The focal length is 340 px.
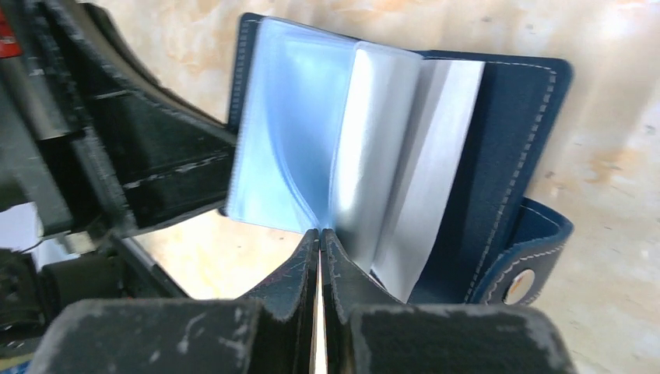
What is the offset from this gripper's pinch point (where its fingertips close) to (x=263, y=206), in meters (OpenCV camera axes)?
(-0.028, -0.012, 0.010)

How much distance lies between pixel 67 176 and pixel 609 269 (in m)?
0.212

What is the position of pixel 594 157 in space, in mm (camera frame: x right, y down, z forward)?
(96, -11, 121)

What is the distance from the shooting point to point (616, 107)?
11.6 centimetres

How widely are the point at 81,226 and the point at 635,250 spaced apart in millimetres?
211

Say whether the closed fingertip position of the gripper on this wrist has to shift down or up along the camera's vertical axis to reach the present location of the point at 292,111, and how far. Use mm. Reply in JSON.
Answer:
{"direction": "up", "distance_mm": 55}

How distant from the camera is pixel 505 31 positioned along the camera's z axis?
0.134 metres

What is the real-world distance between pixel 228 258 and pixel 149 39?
0.677ft

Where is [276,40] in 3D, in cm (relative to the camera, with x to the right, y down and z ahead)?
(-2.3, -6.4, 14.5)

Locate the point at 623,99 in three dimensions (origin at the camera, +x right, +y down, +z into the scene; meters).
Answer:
(0.101, -0.031, 0.115)

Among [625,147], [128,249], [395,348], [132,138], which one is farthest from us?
[128,249]

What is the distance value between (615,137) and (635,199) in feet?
0.074

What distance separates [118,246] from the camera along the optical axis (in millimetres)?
360

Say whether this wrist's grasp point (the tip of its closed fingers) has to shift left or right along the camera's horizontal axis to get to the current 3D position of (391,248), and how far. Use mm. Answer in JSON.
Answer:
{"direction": "right", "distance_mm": 33}

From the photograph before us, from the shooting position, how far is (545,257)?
12.3 cm

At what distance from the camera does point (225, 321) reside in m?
0.032

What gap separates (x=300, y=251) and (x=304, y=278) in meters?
0.025

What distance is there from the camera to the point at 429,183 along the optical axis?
0.474 feet

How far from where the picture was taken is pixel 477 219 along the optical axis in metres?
0.141

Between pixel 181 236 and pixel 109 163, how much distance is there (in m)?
0.166

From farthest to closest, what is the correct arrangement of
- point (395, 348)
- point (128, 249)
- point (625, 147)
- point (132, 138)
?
1. point (128, 249)
2. point (132, 138)
3. point (625, 147)
4. point (395, 348)

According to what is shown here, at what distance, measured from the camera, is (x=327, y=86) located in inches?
5.65

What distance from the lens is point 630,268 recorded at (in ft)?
0.387

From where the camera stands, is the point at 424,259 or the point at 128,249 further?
the point at 128,249

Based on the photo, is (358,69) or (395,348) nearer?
(395,348)

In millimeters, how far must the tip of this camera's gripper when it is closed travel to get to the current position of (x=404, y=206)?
39

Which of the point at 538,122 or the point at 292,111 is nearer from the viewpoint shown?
the point at 538,122
